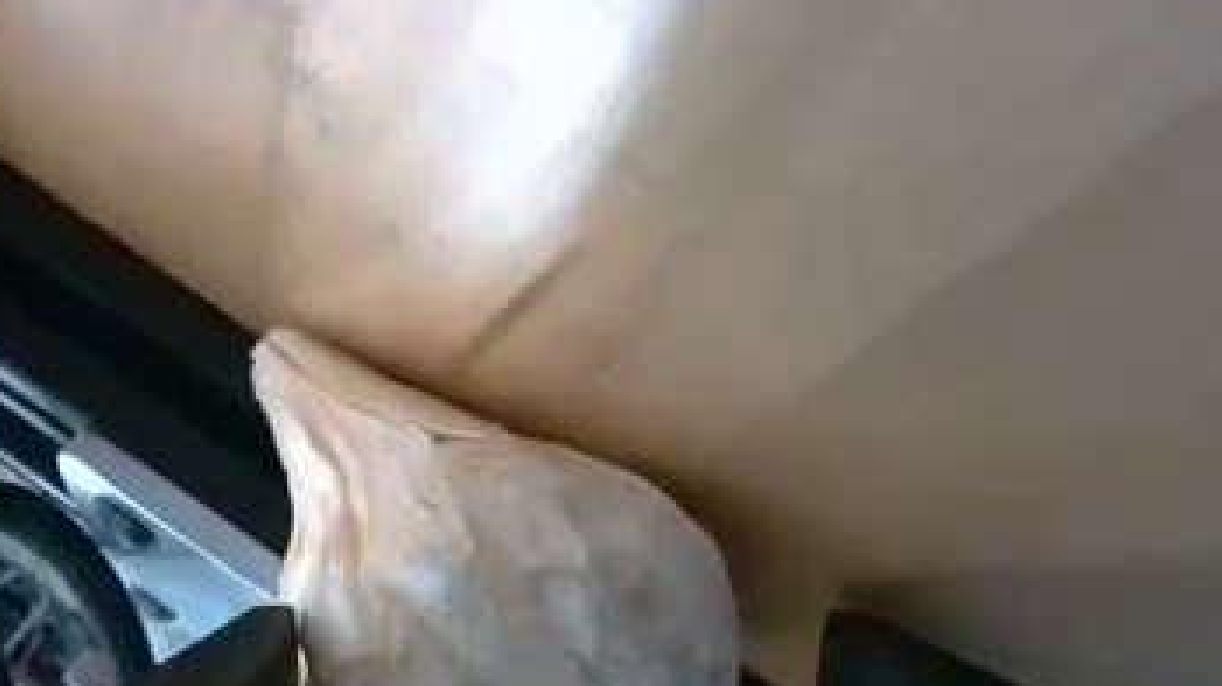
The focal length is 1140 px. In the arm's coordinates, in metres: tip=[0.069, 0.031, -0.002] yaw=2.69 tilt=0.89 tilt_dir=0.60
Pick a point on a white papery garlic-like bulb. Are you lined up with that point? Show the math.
White papery garlic-like bulb: pixel (505, 645)
Where the gripper would land, going straight down: (644, 510)
Gap right in the picture ~ -0.002 m
Gap up in the picture ~ 0.017 m, after correcting for the viewing angle (in raw pixels, the point is below the landing spot)
Picture right, in the arm's axes = (cos(yaw), sin(yaw)) = (cos(2.69), sin(2.69)) = (-0.900, 0.436)
Picture up, in the arm's axes = (-sin(yaw), cos(yaw)) = (-0.436, -0.900)
Move = gap right * picture right + gap up * picture up = -0.002 * (-0.900, 0.436) + 0.017 * (-0.436, -0.900) = (-0.006, -0.016) m
Target = tip + move = (0.069, 0.031) + (-0.006, -0.016) = (0.063, 0.015) m
Distance to move = sqrt((-0.006)**2 + (-0.016)**2) = 0.017 m
Lined up (within 0.02 m)? 0.017 < 0.02, so yes
